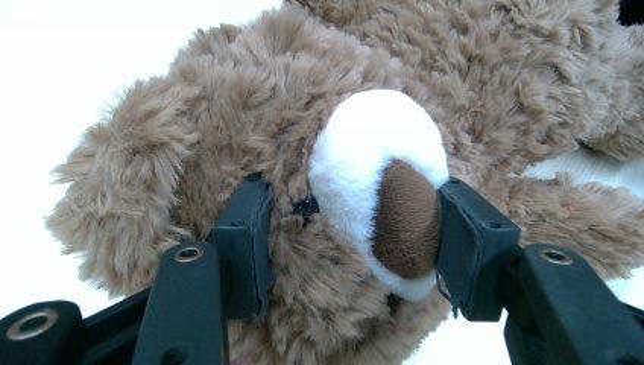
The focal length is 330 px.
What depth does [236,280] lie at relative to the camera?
0.078 m

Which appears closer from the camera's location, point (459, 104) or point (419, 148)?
point (419, 148)

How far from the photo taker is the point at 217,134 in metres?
0.109

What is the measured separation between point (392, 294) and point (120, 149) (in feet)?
0.373

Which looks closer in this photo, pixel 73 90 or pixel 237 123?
pixel 237 123

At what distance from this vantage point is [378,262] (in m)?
0.096

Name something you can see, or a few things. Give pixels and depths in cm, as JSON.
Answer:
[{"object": "white muzzle", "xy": [375, 178], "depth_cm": 9.4}, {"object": "short-piled brown nose", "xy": [406, 221], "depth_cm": 9.2}]

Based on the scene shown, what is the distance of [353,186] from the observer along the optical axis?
0.306ft

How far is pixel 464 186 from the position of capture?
0.317 ft

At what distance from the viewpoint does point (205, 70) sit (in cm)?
11.1

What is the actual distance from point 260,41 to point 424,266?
0.304 feet

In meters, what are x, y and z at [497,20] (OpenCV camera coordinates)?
(0.088, -0.081, 0.163)

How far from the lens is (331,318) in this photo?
97 mm

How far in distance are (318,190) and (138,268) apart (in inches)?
2.60

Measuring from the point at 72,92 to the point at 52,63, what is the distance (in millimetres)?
30

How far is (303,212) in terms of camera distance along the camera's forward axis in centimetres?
9.8

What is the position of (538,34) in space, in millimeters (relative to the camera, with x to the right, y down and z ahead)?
(110, -75, 166)

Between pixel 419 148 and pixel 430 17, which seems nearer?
pixel 419 148
